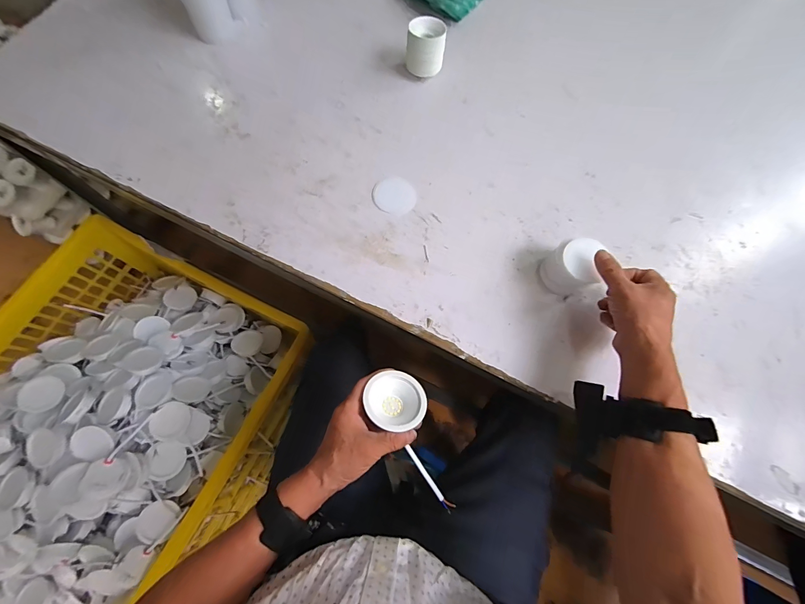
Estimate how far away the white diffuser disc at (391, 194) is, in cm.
52.4
